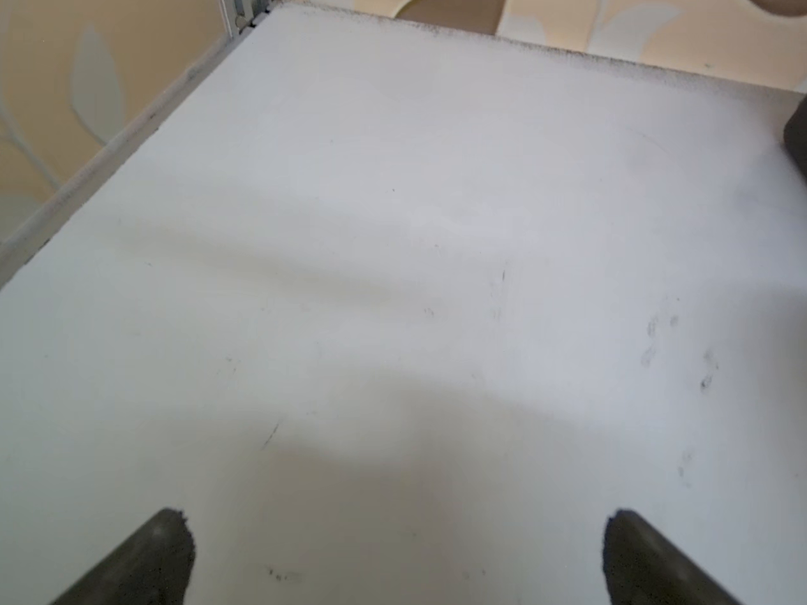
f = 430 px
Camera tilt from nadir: 36°
